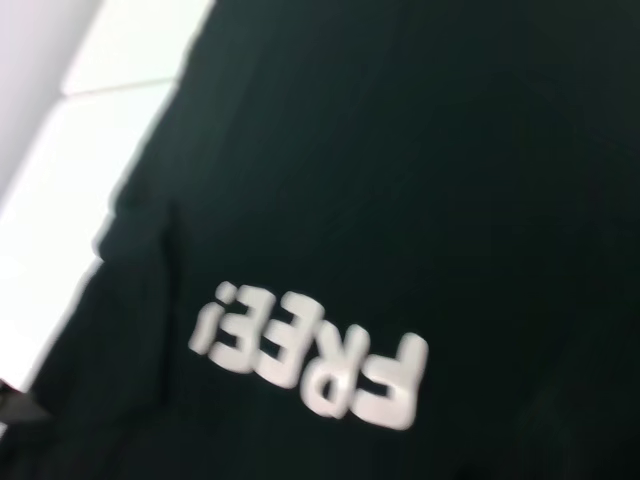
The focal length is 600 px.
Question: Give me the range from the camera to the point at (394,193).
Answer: approximately 0.365 m

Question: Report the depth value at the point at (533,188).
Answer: approximately 0.311 m

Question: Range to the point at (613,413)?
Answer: approximately 0.245 m

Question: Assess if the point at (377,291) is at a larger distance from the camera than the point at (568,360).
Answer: yes

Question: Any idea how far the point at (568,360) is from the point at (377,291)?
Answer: approximately 0.110 m

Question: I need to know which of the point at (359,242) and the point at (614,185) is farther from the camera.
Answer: the point at (359,242)

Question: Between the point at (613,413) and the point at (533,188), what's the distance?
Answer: approximately 0.117 m

